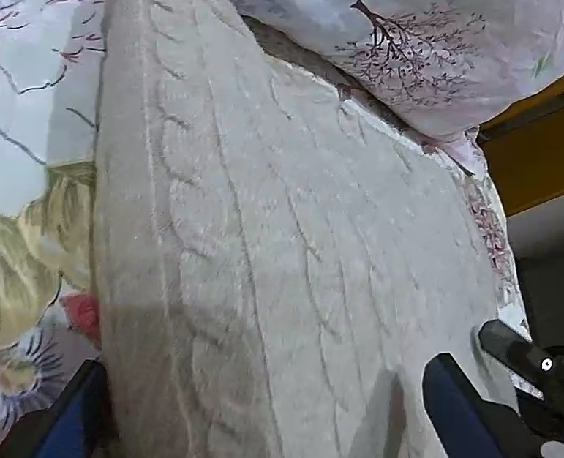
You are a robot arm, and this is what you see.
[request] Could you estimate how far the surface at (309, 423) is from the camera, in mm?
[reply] 96 millimeters
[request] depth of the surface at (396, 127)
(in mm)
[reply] 352 millimeters
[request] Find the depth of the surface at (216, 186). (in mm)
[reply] 109 millimeters
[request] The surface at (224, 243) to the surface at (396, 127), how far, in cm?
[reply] 28.4 centimeters
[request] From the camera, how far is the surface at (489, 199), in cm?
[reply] 51.7 centimeters
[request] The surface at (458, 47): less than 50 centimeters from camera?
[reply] yep
